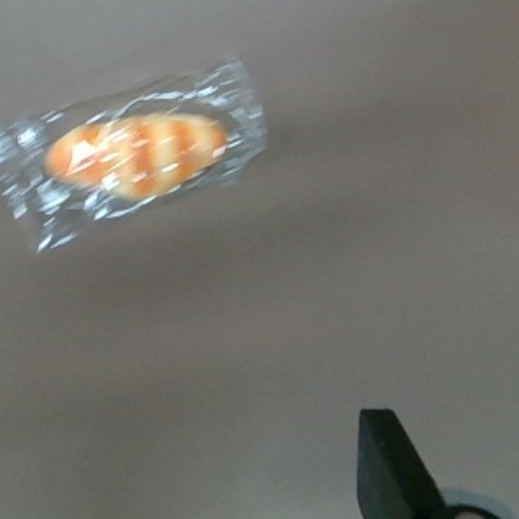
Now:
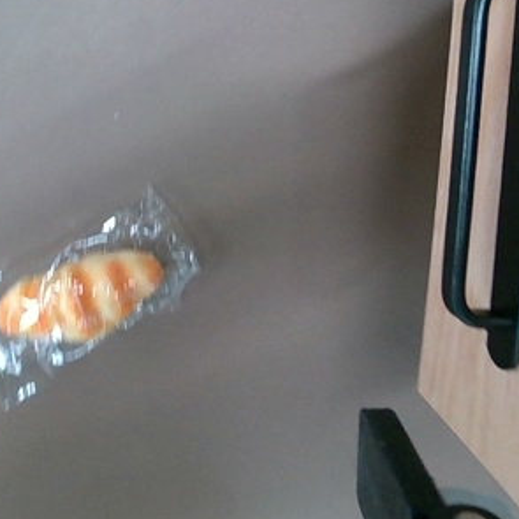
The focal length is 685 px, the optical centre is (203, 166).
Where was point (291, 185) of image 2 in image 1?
[375, 81]
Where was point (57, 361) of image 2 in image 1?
[101, 214]
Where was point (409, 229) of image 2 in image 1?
[486, 152]
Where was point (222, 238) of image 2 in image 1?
[293, 122]
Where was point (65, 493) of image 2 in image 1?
[84, 353]
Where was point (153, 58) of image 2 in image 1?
out of view
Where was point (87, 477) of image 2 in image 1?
[108, 341]
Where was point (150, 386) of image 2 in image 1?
[190, 261]
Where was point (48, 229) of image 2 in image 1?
[117, 77]
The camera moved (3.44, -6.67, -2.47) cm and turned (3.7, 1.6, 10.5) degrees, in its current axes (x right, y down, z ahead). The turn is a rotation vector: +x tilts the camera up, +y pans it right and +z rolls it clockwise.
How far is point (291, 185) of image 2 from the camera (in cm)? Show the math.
In image 1: (375, 81)
Lens distortion: small
Without the rotation = (375, 81) rotated by (-3.7, -1.6, -10.5) degrees = (340, 98)
Disparity in y = 98 - 185 = -87 px
Pixels from centre = 98 - 166 = -68 px
Depth = (focal length * move down - pixels from centre * move ahead) / disparity = (685 * (-6.67) - (-68) * (-2.47)) / (-87) = (-4568.95 - 167.96) / (-87) = -4736.91 / (-87) = 54.4 cm
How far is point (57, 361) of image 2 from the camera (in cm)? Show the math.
In image 1: (101, 214)
Lens distortion: small
Without the rotation = (101, 214) rotated by (-3.7, -1.6, -10.5) degrees = (95, 279)
Disparity in y = 279 - 361 = -82 px
Pixels from centre = 279 - 166 = 113 px
Depth = (focal length * move down - pixels from centre * move ahead) / disparity = (685 * (-6.67) - 113 * (-2.47)) / (-82) = (-4568.95 - (-279.11)) / (-82) = -4289.84 / (-82) = 52.3 cm
